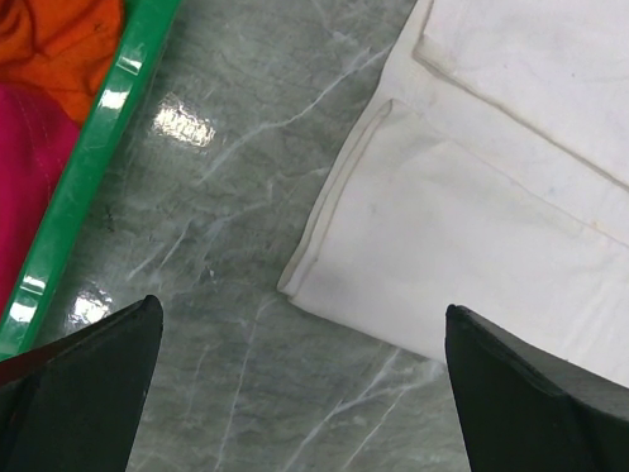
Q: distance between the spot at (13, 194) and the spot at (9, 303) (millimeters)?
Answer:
around 39 mm
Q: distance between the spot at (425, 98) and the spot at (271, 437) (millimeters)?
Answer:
around 201 mm
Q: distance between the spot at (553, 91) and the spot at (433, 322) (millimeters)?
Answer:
around 151 mm
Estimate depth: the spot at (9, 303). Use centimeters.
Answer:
around 16.7 cm
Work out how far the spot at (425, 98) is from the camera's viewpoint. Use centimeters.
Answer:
around 26.7 cm
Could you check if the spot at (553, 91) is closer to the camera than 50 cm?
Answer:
yes
